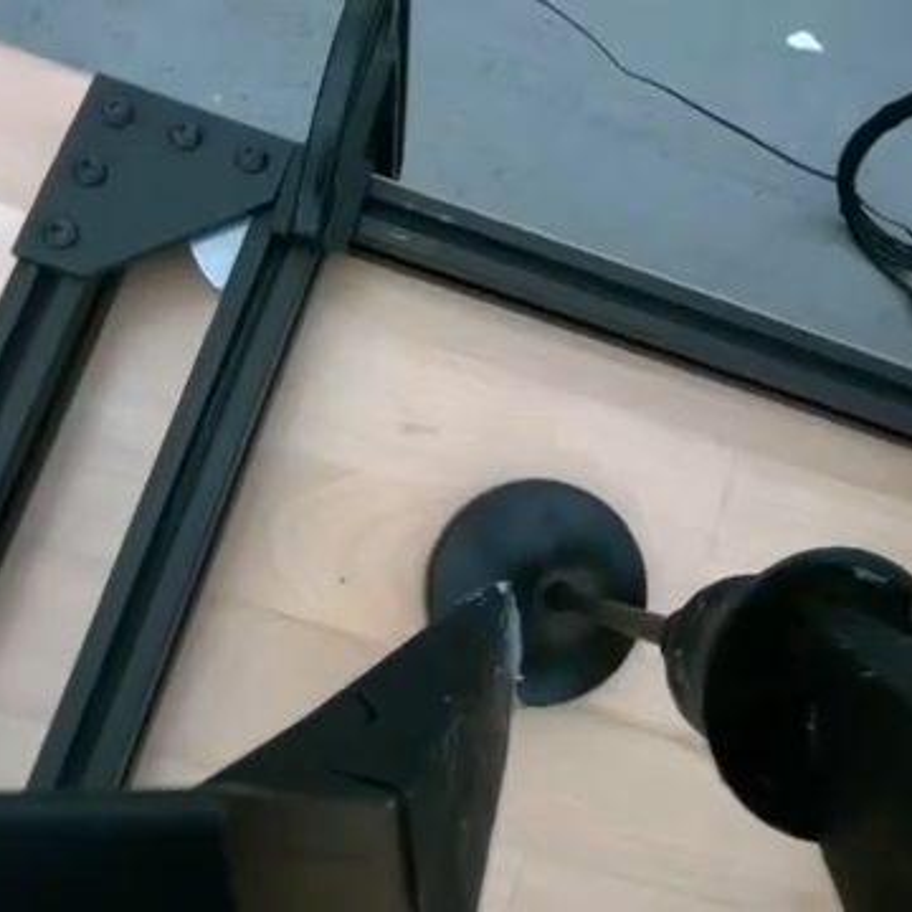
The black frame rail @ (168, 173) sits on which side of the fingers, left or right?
left
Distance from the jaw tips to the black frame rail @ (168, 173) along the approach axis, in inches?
5.5 in
